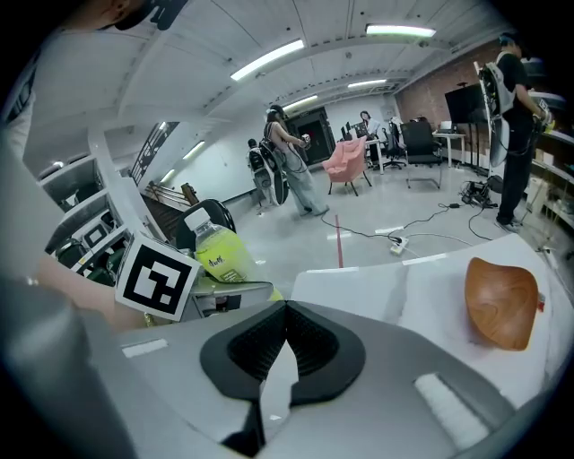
the bottle seen at column 220, row 252 ↔ the point at column 186, row 316 distance: 0.084 metres
spatial distance the point at column 329, row 255 to the point at column 186, row 136: 5.127 metres
less depth (the bottle seen at column 220, row 252 vs the point at column 315, row 295): the bottle seen at column 220, row 252
camera depth of the point at column 186, row 316: 0.106 metres
the point at column 186, row 136 rearward offset from the point at column 306, row 184: 1.396 metres
the point at column 315, row 295 to the point at column 278, row 152 straight line: 1.638 metres
the point at column 329, row 255 camera range: 1.120 metres
